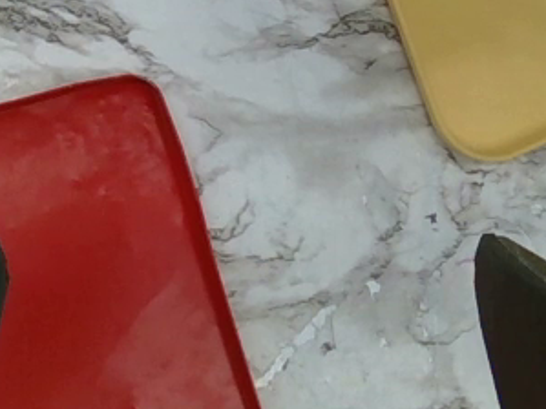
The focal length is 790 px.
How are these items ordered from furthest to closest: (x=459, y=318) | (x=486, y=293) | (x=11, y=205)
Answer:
(x=459, y=318), (x=11, y=205), (x=486, y=293)

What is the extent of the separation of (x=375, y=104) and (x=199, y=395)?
0.163 m

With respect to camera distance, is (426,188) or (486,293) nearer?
(486,293)

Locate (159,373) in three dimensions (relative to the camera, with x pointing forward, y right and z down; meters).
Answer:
(0.367, -0.052, 0.076)

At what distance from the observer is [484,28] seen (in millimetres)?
405

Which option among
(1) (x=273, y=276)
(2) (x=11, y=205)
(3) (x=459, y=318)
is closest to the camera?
(2) (x=11, y=205)

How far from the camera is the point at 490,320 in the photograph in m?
0.142

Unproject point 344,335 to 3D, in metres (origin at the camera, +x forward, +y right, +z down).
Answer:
(0.394, 0.035, 0.064)

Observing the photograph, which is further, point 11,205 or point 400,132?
point 400,132

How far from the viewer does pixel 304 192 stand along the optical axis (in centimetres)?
38.4

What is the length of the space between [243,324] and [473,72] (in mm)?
173

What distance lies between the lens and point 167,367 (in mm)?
368

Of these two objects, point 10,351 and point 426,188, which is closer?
point 10,351

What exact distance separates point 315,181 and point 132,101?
9.6 cm

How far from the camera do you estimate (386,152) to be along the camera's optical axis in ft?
1.298

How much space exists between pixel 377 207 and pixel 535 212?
9.2 centimetres

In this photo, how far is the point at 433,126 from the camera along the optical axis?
0.402 meters

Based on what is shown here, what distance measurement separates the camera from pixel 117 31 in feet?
1.170

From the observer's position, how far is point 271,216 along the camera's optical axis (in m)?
0.381

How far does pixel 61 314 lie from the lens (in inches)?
13.92

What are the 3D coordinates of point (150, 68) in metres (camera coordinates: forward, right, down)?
(0.361, -0.056, -0.063)

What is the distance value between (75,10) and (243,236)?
12.9cm

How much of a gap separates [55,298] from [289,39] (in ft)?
0.531
